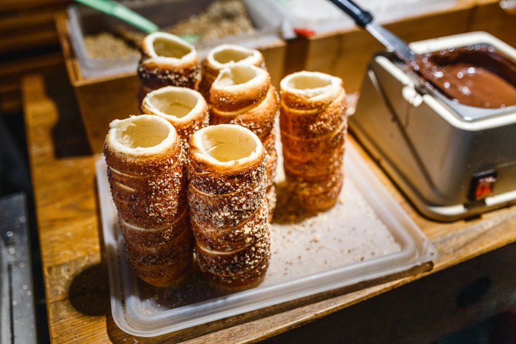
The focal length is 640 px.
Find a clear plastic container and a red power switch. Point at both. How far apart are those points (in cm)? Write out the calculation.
Clear plastic container: pixel (293, 258), depth ≈ 56.5 cm
Red power switch: pixel (482, 185), depth ≈ 58.5 cm
Difference in the image plane ≈ 18.6 cm
Depth difference = 58.5 - 56.5 = 2.0 cm
Total distance = sqrt(difference in the image plane^2 + depth difference^2) = sqrt(18.6^2 + 2.0^2) = 18.7 cm
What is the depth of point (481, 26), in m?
0.807
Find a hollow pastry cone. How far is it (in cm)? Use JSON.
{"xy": [150, 196], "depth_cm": 47.6}
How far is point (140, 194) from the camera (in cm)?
47.5
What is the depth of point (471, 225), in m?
0.604
